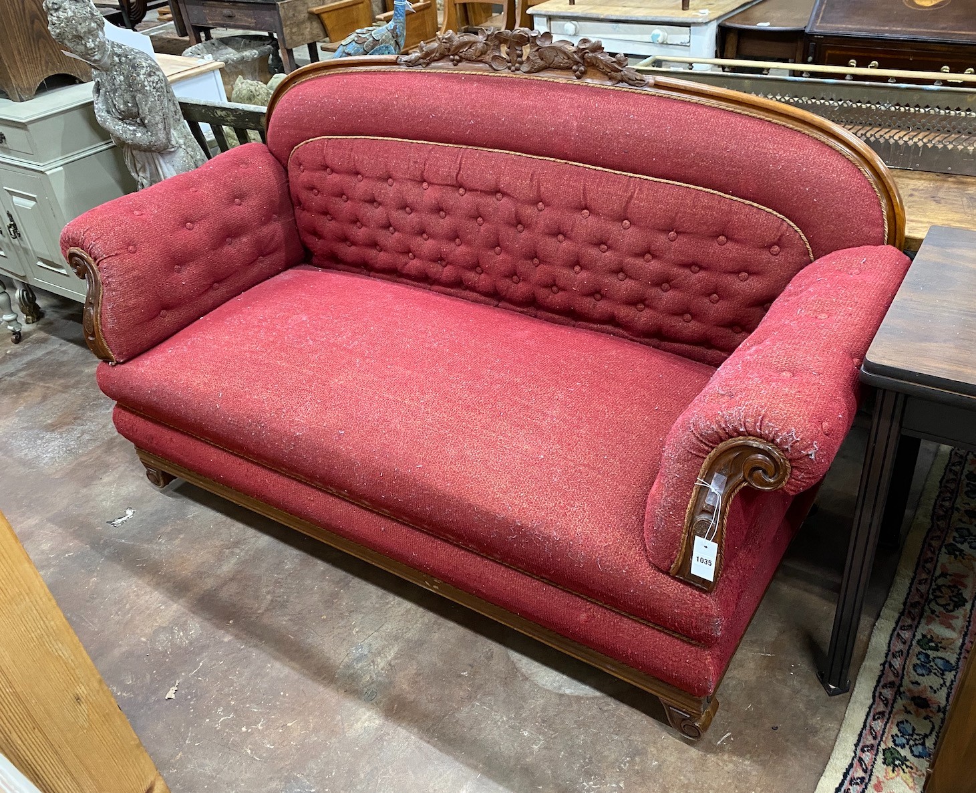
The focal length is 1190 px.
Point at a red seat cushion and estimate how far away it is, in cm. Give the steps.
Pixel: (445, 422)
Endpoints: (103, 368), (777, 525)
Size in the image = sqrt((777 - 103)^2 + (525 - 368)^2) = 692 px
Real size: about 143.0 cm
Distance from the camera = focal length * real size / size in the image = 1190 * 143.0 / 692 = 245.9 cm
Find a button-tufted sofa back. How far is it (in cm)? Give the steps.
Pixel: (566, 200)
Endpoints: (273, 152), (883, 239)
Size in the image = sqrt((883 - 273)^2 + (239 - 152)^2) = 616 px
Real size: about 133.5 cm
Distance from the camera = focal length * real size / size in the image = 1190 * 133.5 / 616 = 257.9 cm
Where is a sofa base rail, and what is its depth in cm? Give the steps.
Pixel: (671, 695)
Endpoints: (135, 452), (713, 714)
Size in the image = sqrt((713 - 135)^2 + (714 - 452)^2) = 635 px
Real size: about 125.7 cm
Distance from the camera = focal length * real size / size in the image = 1190 * 125.7 / 635 = 235.6 cm
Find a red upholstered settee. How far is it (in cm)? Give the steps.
Pixel: (514, 336)
Endpoints: (74, 266), (853, 389)
Size in the image = sqrt((853 - 74)^2 + (389 - 266)^2) = 789 px
Real size: about 165.5 cm
Distance from the camera = focal length * real size / size in the image = 1190 * 165.5 / 789 = 249.6 cm
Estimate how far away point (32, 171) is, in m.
3.33
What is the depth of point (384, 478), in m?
2.37
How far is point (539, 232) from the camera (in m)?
2.63
